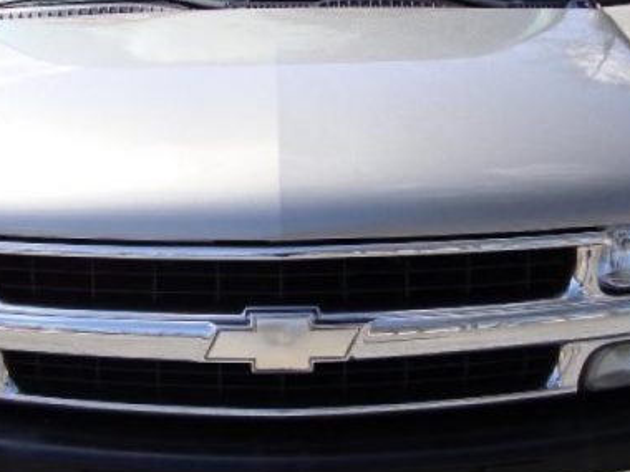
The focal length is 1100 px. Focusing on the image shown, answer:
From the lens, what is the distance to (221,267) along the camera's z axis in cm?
203

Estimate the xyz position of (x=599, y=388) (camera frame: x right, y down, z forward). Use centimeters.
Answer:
(56, 30, 221)

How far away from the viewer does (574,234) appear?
6.92 ft

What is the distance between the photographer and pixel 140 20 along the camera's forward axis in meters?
3.01

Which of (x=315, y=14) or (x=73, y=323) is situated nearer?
(x=73, y=323)

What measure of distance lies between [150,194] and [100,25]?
1106 mm

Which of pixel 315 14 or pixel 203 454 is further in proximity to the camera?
pixel 315 14

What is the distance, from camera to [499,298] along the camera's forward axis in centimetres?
213

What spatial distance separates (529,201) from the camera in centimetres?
208

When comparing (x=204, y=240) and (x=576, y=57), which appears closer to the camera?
(x=204, y=240)

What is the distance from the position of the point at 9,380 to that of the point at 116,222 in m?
0.42

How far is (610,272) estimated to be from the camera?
84.7 inches

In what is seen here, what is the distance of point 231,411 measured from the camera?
210 cm

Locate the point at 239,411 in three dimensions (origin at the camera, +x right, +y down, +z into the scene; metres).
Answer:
(-0.14, 0.33, 2.10)

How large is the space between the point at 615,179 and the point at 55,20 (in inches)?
65.7

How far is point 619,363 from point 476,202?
0.46 m

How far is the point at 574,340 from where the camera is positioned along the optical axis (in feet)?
7.04

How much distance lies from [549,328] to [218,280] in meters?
0.64

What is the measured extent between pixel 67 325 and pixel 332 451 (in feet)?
1.81

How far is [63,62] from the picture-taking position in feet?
8.72

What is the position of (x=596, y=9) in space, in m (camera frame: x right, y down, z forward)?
(0.82, -0.66, 3.23)
